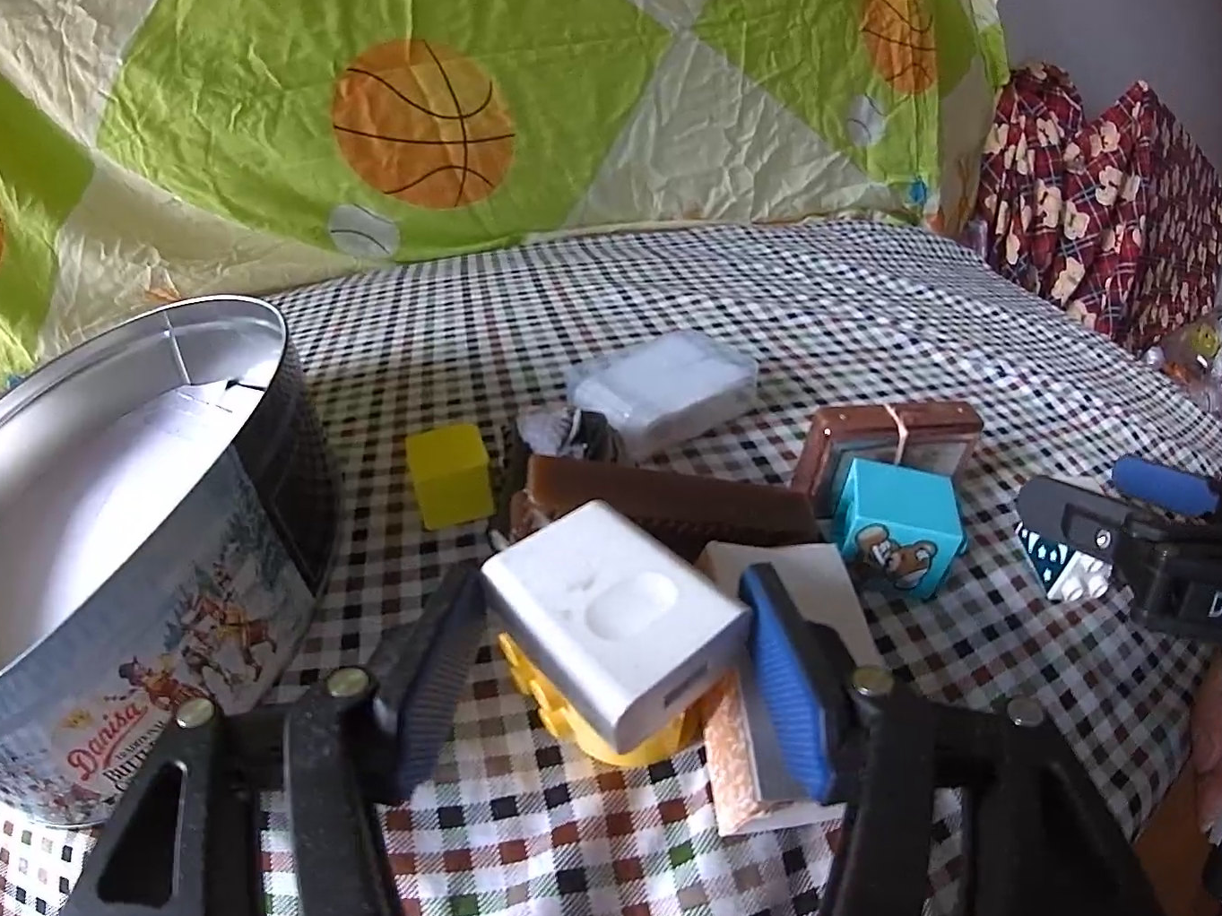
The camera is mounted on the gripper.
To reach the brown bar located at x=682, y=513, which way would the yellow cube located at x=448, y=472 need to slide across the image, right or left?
right
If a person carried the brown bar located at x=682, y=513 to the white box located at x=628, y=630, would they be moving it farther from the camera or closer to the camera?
closer
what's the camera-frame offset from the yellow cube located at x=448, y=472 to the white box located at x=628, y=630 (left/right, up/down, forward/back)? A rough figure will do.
right: 2 inches, down: 1 inch, back: 3 inches
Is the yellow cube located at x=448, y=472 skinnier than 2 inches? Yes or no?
yes
